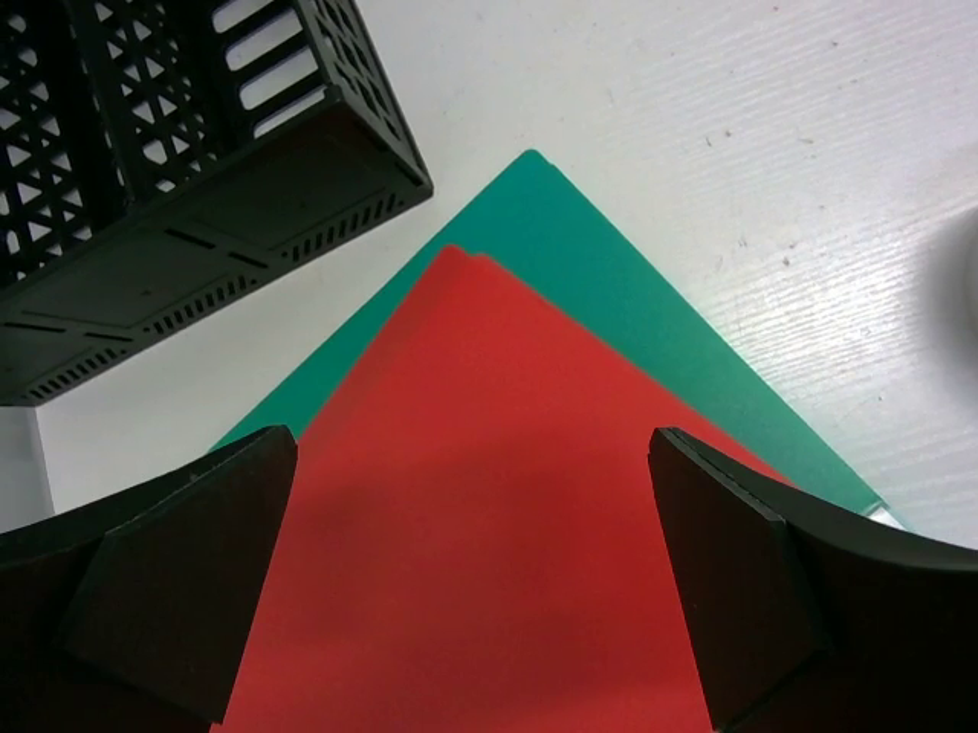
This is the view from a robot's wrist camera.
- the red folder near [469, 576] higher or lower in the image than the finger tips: lower
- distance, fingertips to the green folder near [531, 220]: 5.6 in
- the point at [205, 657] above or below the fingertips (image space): below
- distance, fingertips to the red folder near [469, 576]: 4.5 in
